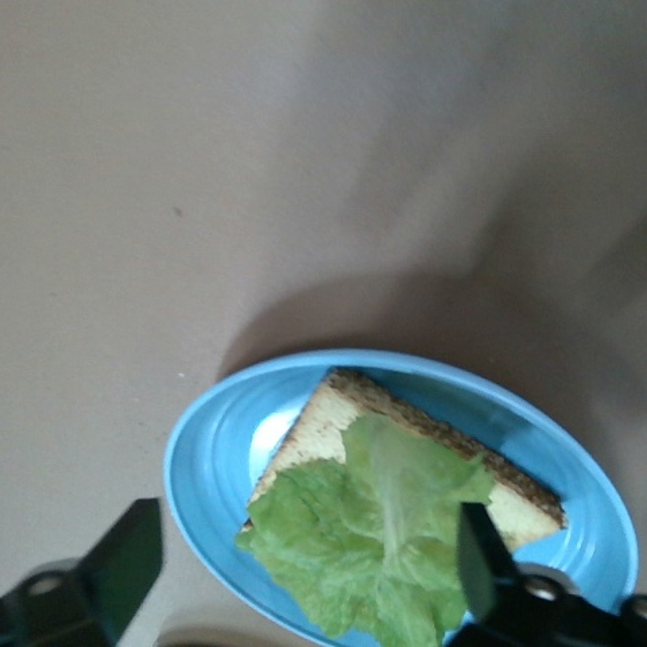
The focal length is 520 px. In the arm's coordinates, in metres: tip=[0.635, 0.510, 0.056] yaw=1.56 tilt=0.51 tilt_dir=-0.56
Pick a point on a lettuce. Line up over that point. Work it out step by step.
Lettuce: at (356, 538)
Where the gripper would land: (349, 429)
Error right in the image ≈ 0.005 m
Error up in the image ≈ -0.054 m
Image right, in the arm's axes = (cos(yaw), sin(yaw)) = (cos(1.56), sin(1.56)) = (0.011, 1.000)
Image up, in the arm's axes = (-sin(yaw), cos(yaw)) = (-1.000, 0.011)
Move = error right × image right + error up × image up = 0.005 × (0.011, 1.000) + (-0.054) × (-1.000, 0.011) = (0.054, 0.004) m
Target = tip + move = (0.635, 0.510) + (0.054, 0.004) = (0.689, 0.514) m
Length of the move = √(0.054² + 0.004²) = 0.054 m
Lined up before the move (within 0.02 m)? 0.054 ≥ 0.02, so no
